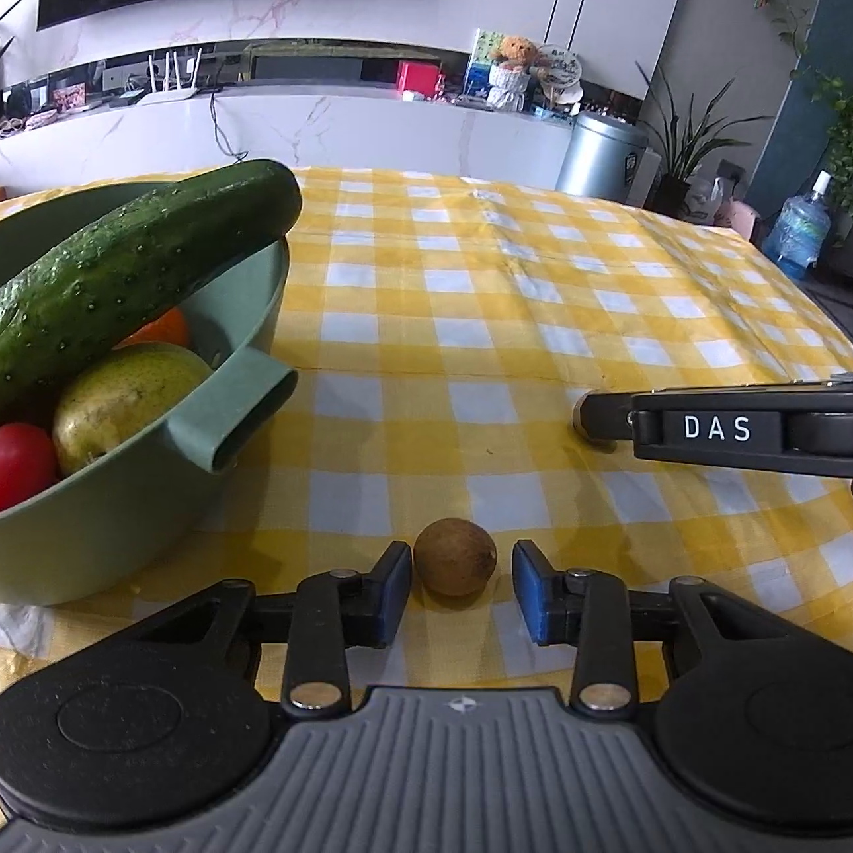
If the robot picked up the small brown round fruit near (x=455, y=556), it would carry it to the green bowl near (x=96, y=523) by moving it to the left in the frame.
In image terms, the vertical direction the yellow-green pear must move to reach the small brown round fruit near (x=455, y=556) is down.
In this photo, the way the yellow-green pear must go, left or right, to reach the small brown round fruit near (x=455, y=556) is right.
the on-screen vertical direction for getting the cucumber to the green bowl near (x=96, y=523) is down
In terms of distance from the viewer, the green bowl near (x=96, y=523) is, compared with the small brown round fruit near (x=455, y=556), closer.
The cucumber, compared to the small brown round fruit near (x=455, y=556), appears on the left side in the image.
